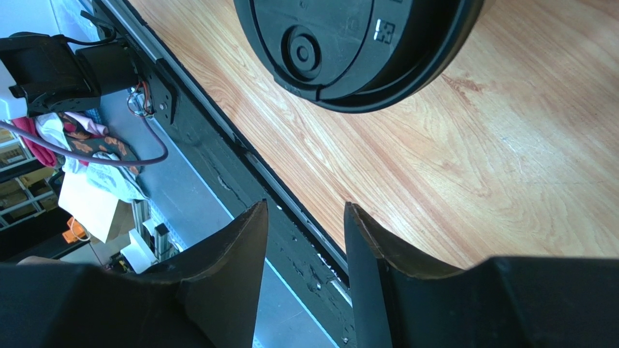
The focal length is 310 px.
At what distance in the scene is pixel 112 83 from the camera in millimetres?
417

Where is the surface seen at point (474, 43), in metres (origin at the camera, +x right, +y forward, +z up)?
(0.087, 0.160, 0.067)

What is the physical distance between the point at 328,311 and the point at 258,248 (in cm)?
31.9

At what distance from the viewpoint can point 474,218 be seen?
20.6cm

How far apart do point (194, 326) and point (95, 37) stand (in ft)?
2.007

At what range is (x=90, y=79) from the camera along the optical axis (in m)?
0.397

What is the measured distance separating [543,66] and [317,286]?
324mm

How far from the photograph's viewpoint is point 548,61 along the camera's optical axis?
0.143 metres

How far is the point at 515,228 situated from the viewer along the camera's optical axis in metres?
0.190

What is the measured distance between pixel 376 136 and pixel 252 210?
13.1 centimetres

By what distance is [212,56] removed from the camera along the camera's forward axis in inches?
12.78

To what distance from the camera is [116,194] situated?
0.833 m

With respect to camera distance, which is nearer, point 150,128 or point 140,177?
point 150,128

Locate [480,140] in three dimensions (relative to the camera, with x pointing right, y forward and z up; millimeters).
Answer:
(102, 180, 19)

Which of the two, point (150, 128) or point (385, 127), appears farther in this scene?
point (150, 128)

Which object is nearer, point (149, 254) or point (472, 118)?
point (472, 118)

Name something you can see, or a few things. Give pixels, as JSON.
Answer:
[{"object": "lid", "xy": [356, 44]}]

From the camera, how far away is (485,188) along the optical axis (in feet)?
0.628
